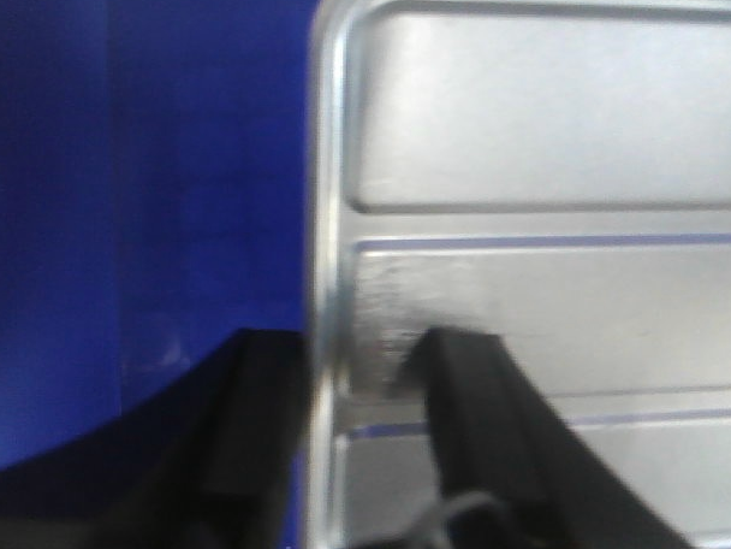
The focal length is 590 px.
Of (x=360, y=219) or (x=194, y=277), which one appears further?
(x=194, y=277)

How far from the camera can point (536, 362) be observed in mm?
132

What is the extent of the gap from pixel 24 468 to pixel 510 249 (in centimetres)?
9.1

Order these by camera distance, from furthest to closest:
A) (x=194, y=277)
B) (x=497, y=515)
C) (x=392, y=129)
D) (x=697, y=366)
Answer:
1. (x=194, y=277)
2. (x=697, y=366)
3. (x=392, y=129)
4. (x=497, y=515)

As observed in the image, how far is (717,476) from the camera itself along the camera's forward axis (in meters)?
0.15

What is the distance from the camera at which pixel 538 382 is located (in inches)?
5.27

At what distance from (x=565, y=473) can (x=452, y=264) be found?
5.1cm

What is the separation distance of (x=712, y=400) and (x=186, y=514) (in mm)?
124

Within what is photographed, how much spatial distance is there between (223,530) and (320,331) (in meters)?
0.05

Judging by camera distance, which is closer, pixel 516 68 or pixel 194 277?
pixel 516 68

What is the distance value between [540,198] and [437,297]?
29 millimetres

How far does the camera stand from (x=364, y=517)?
0.439 ft

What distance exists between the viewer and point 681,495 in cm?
14.9

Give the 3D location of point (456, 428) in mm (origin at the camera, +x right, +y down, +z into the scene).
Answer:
(13, 22, 88)

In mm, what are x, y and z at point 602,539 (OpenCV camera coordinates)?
(25, 28, 65)

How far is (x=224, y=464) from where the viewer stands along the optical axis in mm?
78

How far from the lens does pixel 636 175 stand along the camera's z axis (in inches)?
4.77

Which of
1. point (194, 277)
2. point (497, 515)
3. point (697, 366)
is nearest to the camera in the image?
point (497, 515)

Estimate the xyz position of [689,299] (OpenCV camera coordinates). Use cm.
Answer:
(7.0, 0.5, 13.1)

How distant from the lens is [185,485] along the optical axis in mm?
70

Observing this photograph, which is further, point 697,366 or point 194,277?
point 194,277

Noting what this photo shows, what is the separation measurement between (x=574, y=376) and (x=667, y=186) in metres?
0.04

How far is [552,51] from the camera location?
112mm
